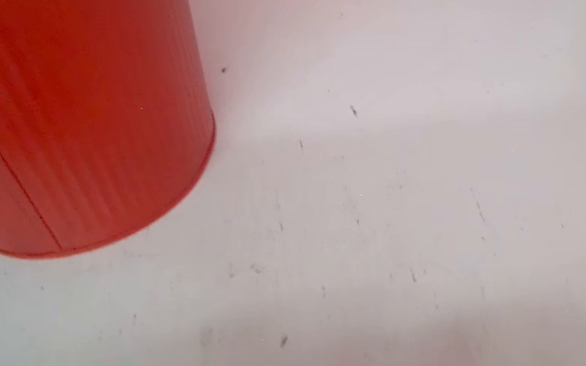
Does the camera see pixel (316, 155) from a shorter distance than pixel (22, 347)? (Y/N)
N.
Need depth of pixel (286, 31) from the camera. Use cm. Number only.
30.4
What's the distance to pixel (504, 38) from the camera position (cm)? Number only.
29.3
how far apart pixel (22, 347) and pixel (137, 326)
Use cm. Number only.
3.4
What's the straight distance from pixel (227, 266) over to pixel (316, 155) (cm)? Number only.
6.3
From where this photo was taken, how far away is pixel (103, 324) (cm)? Number only.
19.8
What's the depth of pixel (137, 326) in this frame (cm)? Number only.
19.7
Pixel (227, 266) — depth (cm)? Number only.
20.8
